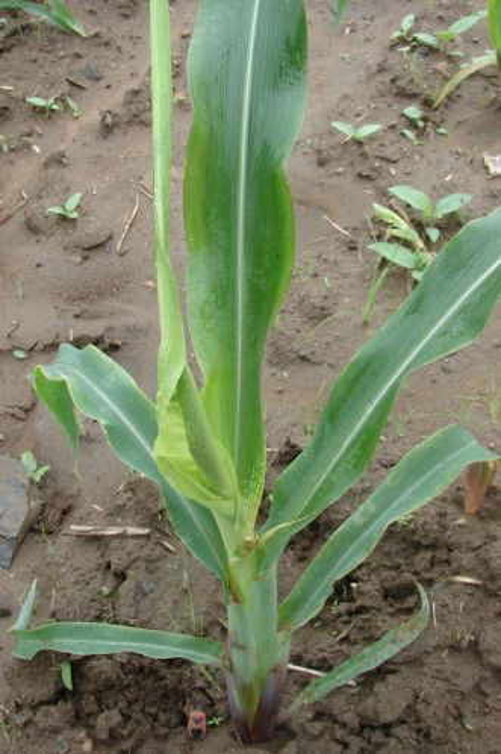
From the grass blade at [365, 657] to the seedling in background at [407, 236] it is 0.342 m.
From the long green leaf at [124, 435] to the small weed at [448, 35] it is 0.521 m.
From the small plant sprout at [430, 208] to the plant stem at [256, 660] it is 0.378 m.
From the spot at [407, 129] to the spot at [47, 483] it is 0.400 m.
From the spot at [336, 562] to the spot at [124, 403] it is 0.134 m.
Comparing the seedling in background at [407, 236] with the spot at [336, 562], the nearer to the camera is the spot at [336, 562].
